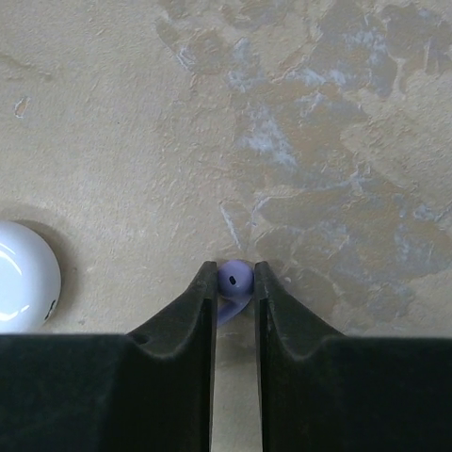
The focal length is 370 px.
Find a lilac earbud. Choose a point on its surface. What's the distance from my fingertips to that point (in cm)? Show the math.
Where the fingertips would meet: pixel (236, 270), depth ≈ 15.0 cm
Lilac earbud: pixel (234, 275), depth ≈ 14.8 cm
Forward = object depth - fingertip depth = 14.8 - 15.0 = -0.2 cm
Right of the fingertips ≈ -0.1 cm
Down from the fingertips ≈ 0.2 cm
Straight-line distance = √(forward² + right² + down²) = √((-0.2)² + (-0.1)² + 0.2²) = 0.3 cm
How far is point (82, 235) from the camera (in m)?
0.156
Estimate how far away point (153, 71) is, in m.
0.153
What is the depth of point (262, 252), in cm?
15.4
